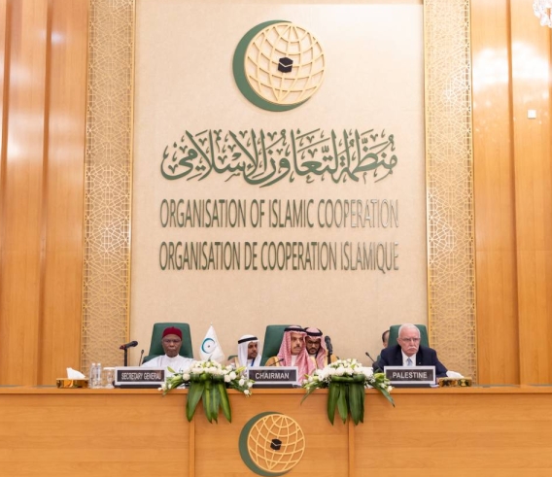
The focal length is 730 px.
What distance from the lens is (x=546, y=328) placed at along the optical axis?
6086mm

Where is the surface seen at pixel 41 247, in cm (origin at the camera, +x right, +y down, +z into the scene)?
(-198, 7, 619)

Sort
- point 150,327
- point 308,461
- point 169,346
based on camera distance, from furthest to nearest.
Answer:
point 150,327 > point 169,346 > point 308,461

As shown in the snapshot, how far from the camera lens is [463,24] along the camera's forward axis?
6.45 meters

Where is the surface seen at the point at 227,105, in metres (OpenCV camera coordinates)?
(-0.42, -1.17, 6.42)

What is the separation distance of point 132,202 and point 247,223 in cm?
101

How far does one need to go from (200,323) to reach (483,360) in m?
2.39

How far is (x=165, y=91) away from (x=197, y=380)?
3.40 metres

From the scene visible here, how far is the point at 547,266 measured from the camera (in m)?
6.13

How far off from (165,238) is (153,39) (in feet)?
5.81

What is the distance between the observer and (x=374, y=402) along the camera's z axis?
12.4 ft

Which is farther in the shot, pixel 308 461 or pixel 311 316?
pixel 311 316

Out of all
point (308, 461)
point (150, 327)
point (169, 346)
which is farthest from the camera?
point (150, 327)

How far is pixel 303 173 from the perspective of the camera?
6366 millimetres

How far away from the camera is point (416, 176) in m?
6.37

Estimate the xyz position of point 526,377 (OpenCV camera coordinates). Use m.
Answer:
(2.05, 1.14, 6.02)

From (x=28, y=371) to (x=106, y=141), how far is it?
2049mm

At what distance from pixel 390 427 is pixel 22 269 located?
12.1 feet

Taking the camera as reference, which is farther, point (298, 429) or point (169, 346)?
point (169, 346)

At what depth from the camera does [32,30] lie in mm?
6302

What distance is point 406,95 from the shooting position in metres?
6.43

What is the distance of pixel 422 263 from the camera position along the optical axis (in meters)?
6.30
